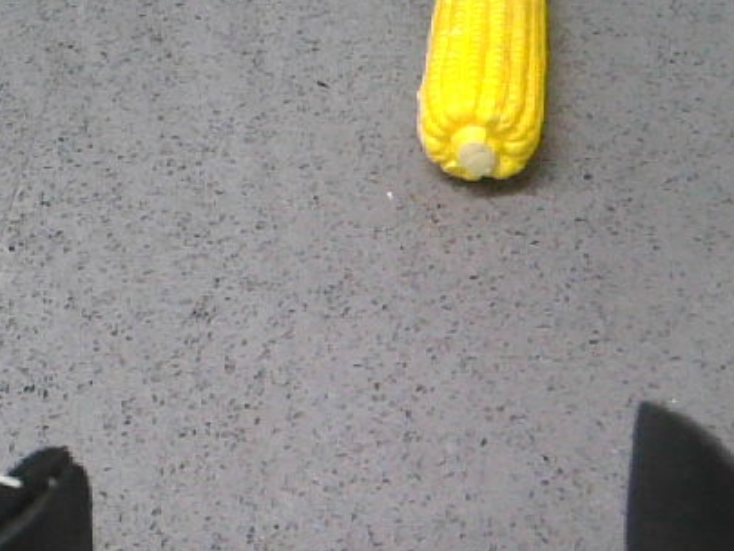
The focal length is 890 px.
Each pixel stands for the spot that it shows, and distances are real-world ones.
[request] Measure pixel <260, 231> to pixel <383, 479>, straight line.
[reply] 12 cm
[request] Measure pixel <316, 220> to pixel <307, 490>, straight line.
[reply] 12 cm
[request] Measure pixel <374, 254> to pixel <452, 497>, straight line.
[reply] 10 cm
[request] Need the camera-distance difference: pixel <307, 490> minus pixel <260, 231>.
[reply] -7 cm
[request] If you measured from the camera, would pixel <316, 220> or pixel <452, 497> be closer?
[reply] Pixel <452, 497>
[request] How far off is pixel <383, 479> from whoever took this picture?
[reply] 29 cm
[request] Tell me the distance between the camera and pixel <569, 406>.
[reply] 31 cm
